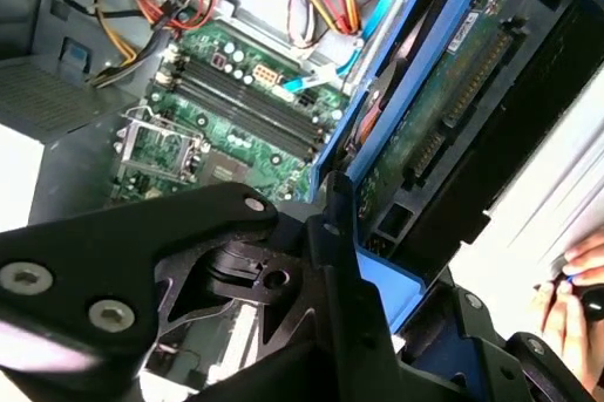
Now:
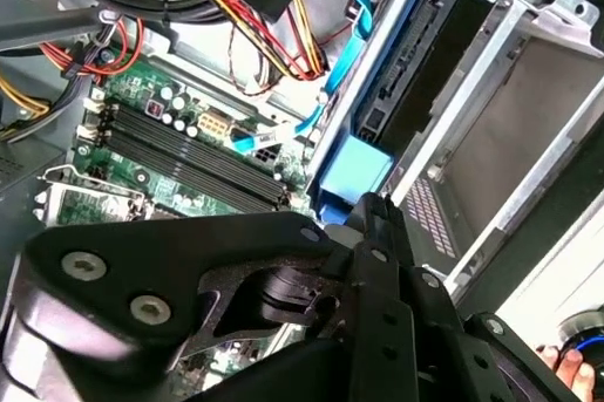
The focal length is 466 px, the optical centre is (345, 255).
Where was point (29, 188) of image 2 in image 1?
[113, 123]
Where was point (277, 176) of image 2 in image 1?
[314, 120]
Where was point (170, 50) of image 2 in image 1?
[233, 15]
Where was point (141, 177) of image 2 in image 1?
[201, 121]
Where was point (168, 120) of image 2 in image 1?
[229, 69]
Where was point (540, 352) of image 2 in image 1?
[534, 291]
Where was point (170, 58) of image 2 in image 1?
[233, 21]
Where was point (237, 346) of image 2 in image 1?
hidden
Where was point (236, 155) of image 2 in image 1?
[282, 101]
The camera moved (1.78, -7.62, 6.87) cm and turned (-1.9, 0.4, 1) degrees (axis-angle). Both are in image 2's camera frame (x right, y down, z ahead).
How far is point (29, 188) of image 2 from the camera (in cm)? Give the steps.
In image 1: (113, 123)
Lens distortion: small
With the camera's turn undone = (113, 123) rotated by (1.9, -0.4, -1) degrees = (104, 110)
Disparity in y = 110 - 188 = -78 px
Pixels from centre = 110 - 255 = -145 px
Depth = (focal length × move down - pixels from centre × move ahead) / disparity = (466 × (-7.62) - (-145) × 6.87) / (-78) = (-3550.92 - (-996.15)) / (-78) = -2554.77 / (-78) = 32.8 cm
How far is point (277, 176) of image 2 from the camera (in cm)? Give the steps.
In image 1: (314, 120)
Lens distortion: small
With the camera's turn undone = (314, 120) rotated by (1.9, -0.4, -1) degrees = (308, 104)
Disparity in y = 104 - 176 = -72 px
Pixels from centre = 104 - 255 = -151 px
Depth = (focal length × move down - pixels from centre × move ahead) / disparity = (466 × (-7.62) - (-151) × 6.87) / (-72) = (-3550.92 - (-1037.37)) / (-72) = -2513.55 / (-72) = 34.9 cm
